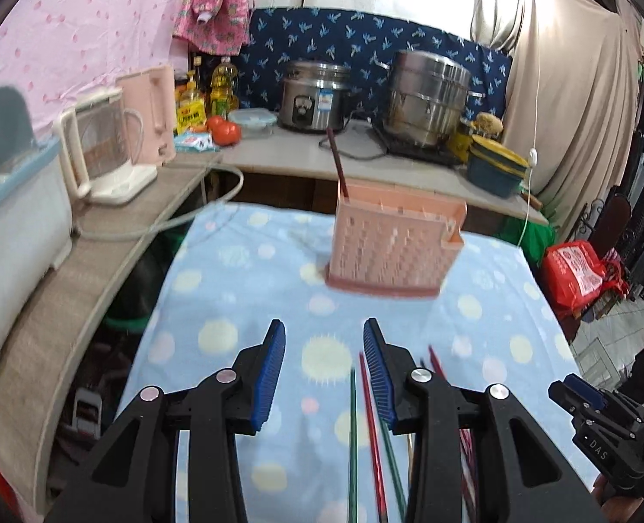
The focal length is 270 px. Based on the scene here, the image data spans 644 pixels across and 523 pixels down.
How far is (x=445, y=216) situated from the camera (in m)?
0.366

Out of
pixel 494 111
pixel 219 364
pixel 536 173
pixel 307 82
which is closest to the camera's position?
pixel 219 364

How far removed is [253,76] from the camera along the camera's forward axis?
0.950 m

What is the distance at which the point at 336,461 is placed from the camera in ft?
0.705

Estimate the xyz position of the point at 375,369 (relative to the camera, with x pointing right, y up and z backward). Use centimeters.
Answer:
(2.0, -4.1, -9.3)

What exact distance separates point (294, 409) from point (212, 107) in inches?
38.46

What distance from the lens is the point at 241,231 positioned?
1.537ft

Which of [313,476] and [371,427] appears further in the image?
[371,427]

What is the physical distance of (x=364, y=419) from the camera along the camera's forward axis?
253 millimetres

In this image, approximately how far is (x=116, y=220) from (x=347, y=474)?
1.662 feet

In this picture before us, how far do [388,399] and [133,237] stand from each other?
41.3 centimetres

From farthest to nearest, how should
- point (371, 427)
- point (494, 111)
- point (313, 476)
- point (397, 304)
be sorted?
point (494, 111) > point (397, 304) > point (371, 427) > point (313, 476)

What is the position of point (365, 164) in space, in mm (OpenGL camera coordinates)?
(120, 270, -703)

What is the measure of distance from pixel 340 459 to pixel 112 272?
36.4cm

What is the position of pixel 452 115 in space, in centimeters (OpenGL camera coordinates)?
(42.6, 47.6, -69.7)

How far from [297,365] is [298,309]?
0.084 meters

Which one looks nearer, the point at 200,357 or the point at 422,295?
the point at 200,357

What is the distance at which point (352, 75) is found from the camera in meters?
0.931

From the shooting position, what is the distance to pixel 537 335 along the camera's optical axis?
344 millimetres

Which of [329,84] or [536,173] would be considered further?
[536,173]

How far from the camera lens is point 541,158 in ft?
2.881

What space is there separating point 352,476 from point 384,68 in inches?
44.77

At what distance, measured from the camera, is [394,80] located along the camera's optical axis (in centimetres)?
69.3
